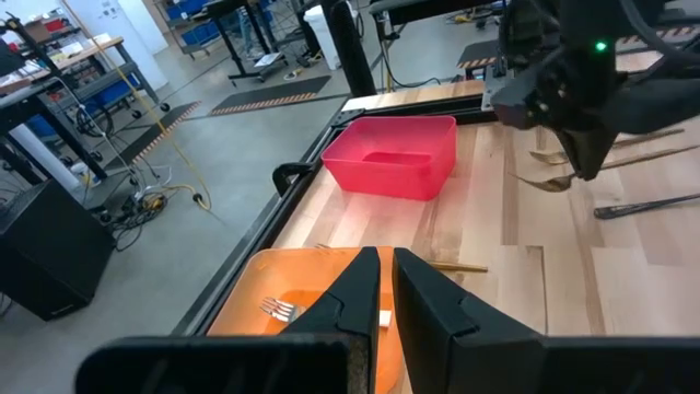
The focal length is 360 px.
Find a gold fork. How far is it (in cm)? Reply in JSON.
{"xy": [558, 184], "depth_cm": 44.6}
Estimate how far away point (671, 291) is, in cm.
30.8
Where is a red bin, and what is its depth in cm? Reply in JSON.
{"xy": [409, 149], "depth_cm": 59.4}
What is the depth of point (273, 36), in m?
4.909
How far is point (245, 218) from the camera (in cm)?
222.6
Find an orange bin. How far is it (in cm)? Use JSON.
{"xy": [290, 275], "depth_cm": 43.4}
